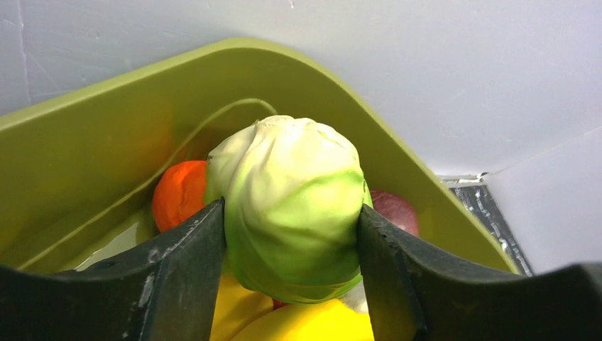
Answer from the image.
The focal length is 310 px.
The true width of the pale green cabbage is 6.3 cm.
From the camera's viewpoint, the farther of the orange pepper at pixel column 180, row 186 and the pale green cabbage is the orange pepper.
